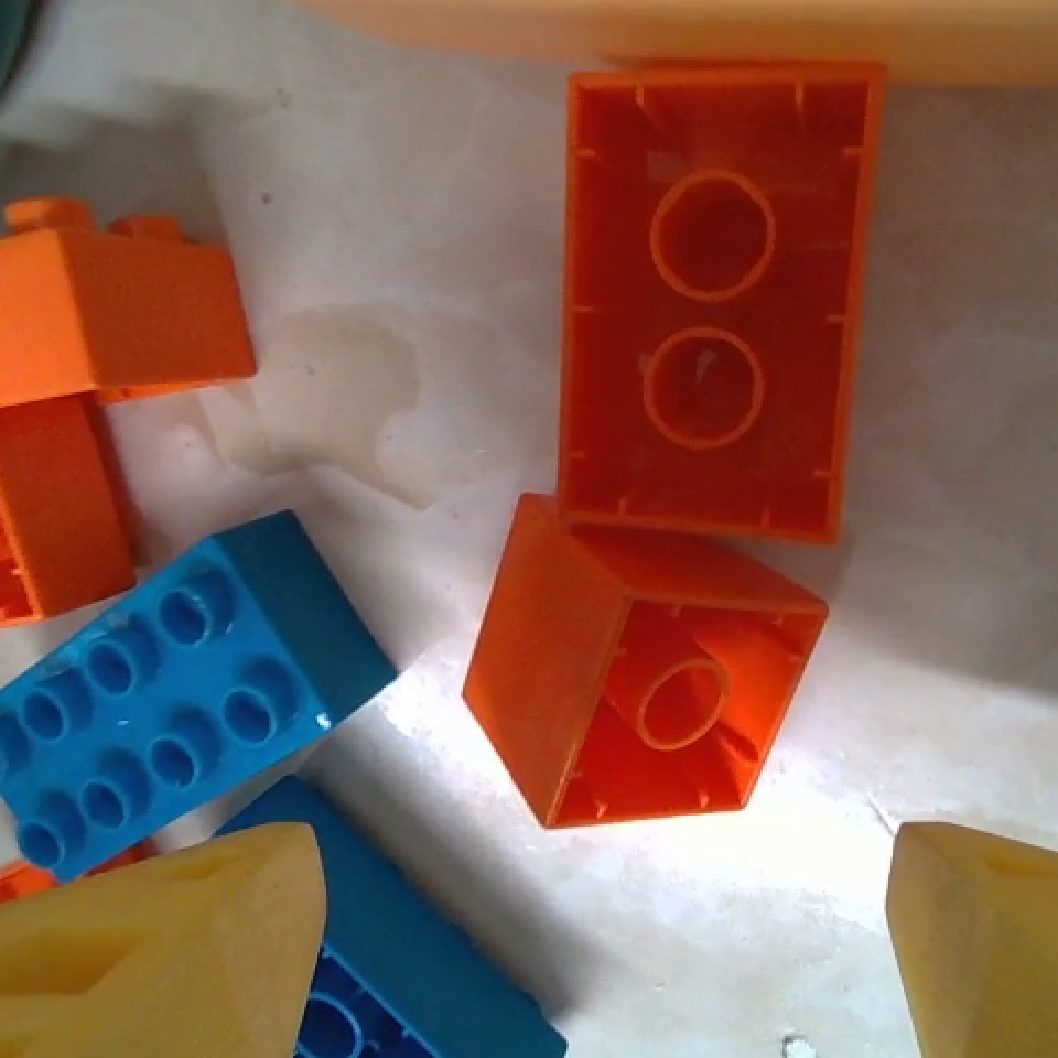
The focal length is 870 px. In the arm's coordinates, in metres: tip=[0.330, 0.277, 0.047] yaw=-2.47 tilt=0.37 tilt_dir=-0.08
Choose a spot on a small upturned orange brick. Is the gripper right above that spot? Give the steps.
Small upturned orange brick: pixel (644, 662)
Going straight down, the gripper lands at: (633, 809)
Offset right in the image ~ 0.001 m
Offset up in the image ~ 0.019 m
Image right, in the arm's axes = (cos(yaw), sin(yaw)) = (cos(-2.47), sin(-2.47)) = (-0.783, -0.622)
Image up, in the arm's axes = (-sin(yaw), cos(yaw)) = (0.622, -0.783)
Move = offset right * image right + offset up * image up = 0.001 * (-0.783, -0.622) + 0.019 * (0.622, -0.783) = (0.011, -0.015) m
Goal = tip + move = (0.330, 0.277) + (0.011, -0.015) = (0.341, 0.262) m
Length of the move = sqrt(0.011**2 + (-0.015)**2) = 0.019 m
Lined up (within 0.02 m)? 0.019 < 0.02, so yes
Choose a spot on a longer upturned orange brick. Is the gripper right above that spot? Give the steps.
Longer upturned orange brick: pixel (717, 298)
Going straight down, the gripper lands at: (633, 809)
Offset right in the image ~ 0.009 m
Offset up in the image ~ 0.059 m
Image right, in the arm's axes = (cos(yaw), sin(yaw)) = (cos(-2.47), sin(-2.47)) = (-0.783, -0.622)
Image up, in the arm's axes = (-sin(yaw), cos(yaw)) = (0.622, -0.783)
Move = offset right * image right + offset up * image up = 0.009 * (-0.783, -0.622) + 0.059 * (0.622, -0.783) = (0.030, -0.052) m
Goal = tip + move = (0.330, 0.277) + (0.030, -0.052) = (0.360, 0.225) m
Length of the move = sqrt(0.030**2 + (-0.052)**2) = 0.060 m
Lined up (within 0.02 m)? 0.060 >= 0.02, so no
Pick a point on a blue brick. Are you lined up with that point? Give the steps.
Blue brick: pixel (170, 684)
Going straight down, the gripper lands at: (633, 809)
Offset right in the image ~ -0.071 m
Offset up in the image ~ 0.008 m
Image right, in the arm's axes = (cos(yaw), sin(yaw)) = (cos(-2.47), sin(-2.47)) = (-0.783, -0.622)
Image up, in the arm's axes = (-sin(yaw), cos(yaw)) = (0.622, -0.783)
Move = offset right * image right + offset up * image up = -0.071 * (-0.783, -0.622) + 0.008 * (0.622, -0.783) = (0.061, 0.038) m
Goal = tip + move = (0.330, 0.277) + (0.061, 0.038) = (0.391, 0.315) m
Length of the move = sqrt(0.061**2 + 0.038**2) = 0.072 m
Lined up (within 0.02 m)? 0.072 >= 0.02, so no
